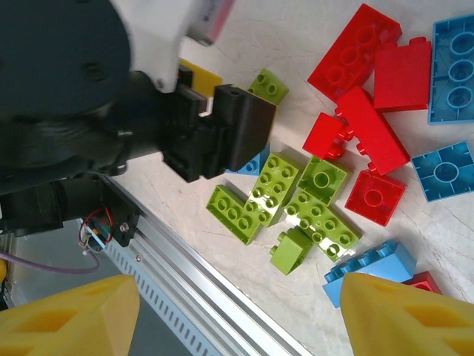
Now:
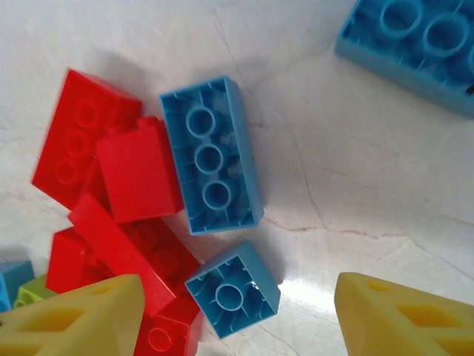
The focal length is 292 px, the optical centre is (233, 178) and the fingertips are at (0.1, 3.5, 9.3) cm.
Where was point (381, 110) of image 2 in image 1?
out of view
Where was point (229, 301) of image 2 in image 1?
[445, 175]
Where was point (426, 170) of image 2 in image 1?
out of view
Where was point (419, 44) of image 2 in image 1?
out of view
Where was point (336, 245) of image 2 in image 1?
out of view
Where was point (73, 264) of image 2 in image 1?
[329, 134]
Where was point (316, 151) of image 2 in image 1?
out of view
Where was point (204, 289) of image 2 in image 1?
[422, 167]
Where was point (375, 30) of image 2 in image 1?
out of view
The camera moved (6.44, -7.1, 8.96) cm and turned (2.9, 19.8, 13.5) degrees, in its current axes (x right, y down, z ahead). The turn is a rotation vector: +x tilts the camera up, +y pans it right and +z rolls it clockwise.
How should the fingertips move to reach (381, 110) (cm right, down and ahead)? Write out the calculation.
In image 1: out of view, so can't triangulate
Depth ≈ 12.5 cm
Right of the camera = (x − centre x) × depth ÷ focal length = (381 − 233) × 12.5 ÷ 292 = 6.3 cm
Down from the camera = (y − centre y) × depth ÷ focal length = (110 − 178) × 12.5 ÷ 292 = -2.9 cm
Offset = (right, down, depth) − fingertips = (6.3, -2.9, 12.5) − (0.1, 3.5, 9.3) = (6.2, -6.4, 3.2) cm
Is that point where the fingertips would close? no
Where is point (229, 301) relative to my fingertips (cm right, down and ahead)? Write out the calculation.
In image 1: (445, 175)
Lens distortion: small
Without the rotation = (445, 175) rotated by (-2.9, -19.8, -13.5) degrees = (314, 158)
Shift in y = 158 − 301 = -143 px
Pixels from centre = 158 − 178 = -20 px
Depth = (focal length × move down − pixels from centre × move ahead) ÷ shift = (292 × (-7.1) − (-20) × 8.96) ÷ (-143) = (-2073.2 − (-179.2)) ÷ (-143) = -1894 ÷ (-143) = 13.2 cm
Right of the camera = (x − centre x) × depth ÷ focal length = (229 − 233) × 13.2 ÷ 292 = -0.2 cm
Down from the camera = (y − centre y) × depth ÷ focal length = (301 − 178) × 13.2 ÷ 292 = 5.6 cm
Offset = (right, down, depth) − fingertips = (-0.2, 5.6, 13.2) − (0.1, 3.5, 9.3) = (-0.3, 2.1, 3.9) cm
Is that point where the fingertips would close? no
